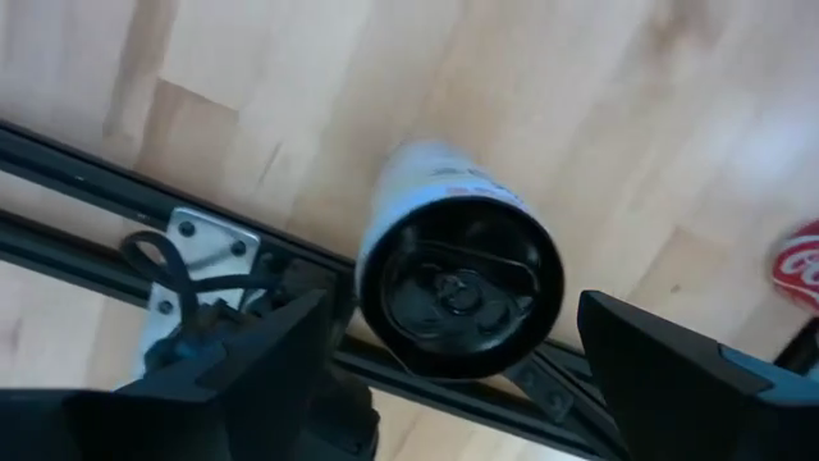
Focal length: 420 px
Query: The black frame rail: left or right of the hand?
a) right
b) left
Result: b
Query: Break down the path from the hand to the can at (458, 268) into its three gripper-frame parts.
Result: right by 0.1 in; up by 0.4 in; forward by 0.1 in
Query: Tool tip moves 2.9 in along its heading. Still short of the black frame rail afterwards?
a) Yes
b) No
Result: a
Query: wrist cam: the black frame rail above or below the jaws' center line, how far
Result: up by 0.6 in
